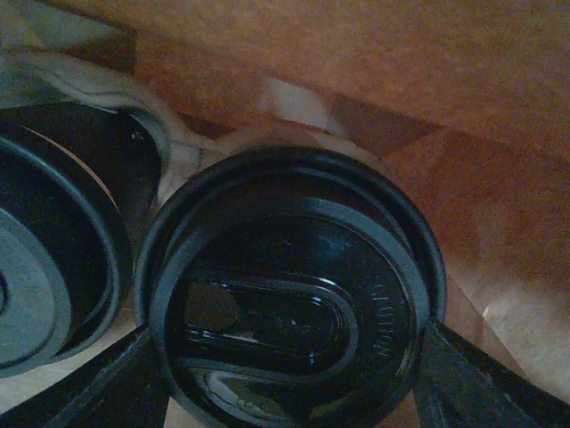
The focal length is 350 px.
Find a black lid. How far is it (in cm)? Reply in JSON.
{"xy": [294, 269], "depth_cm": 8.2}
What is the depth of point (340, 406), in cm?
8.9
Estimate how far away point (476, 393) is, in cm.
6.7
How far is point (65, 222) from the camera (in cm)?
9.3
